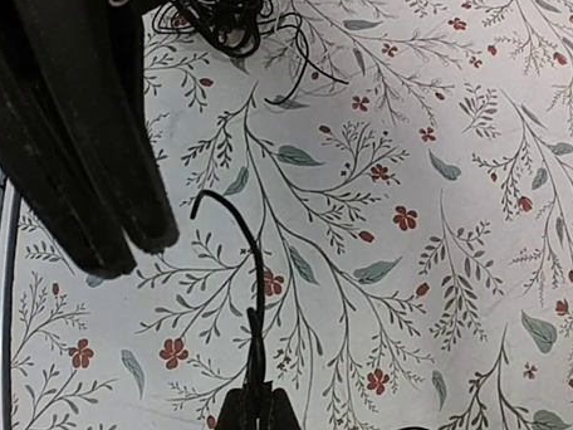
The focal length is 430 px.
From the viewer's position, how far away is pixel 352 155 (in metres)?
0.291

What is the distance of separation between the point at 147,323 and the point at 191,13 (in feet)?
0.854

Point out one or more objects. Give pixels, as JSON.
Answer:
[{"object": "thin black cable", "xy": [256, 355]}]

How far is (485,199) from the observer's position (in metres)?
0.277

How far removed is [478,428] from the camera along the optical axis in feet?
0.734

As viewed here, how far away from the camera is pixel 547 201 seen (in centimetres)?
27.5

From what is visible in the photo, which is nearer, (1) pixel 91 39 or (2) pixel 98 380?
(1) pixel 91 39

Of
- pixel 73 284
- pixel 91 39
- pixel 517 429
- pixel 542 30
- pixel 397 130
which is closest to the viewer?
pixel 91 39

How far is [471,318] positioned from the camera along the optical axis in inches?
9.79

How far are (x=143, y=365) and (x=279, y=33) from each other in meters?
0.273

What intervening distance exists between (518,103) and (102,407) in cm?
37.4

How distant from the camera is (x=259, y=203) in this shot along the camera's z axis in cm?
28.0

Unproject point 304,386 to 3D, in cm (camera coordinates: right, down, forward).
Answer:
(1.2, 10.0, 23.8)

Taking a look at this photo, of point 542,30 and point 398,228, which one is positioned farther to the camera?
point 542,30

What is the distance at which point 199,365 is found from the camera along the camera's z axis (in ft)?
0.796

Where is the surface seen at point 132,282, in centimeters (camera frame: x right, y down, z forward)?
(-9.8, 4.4, 26.1)

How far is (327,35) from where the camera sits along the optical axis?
0.332 metres

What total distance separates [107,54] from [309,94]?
0.267 m
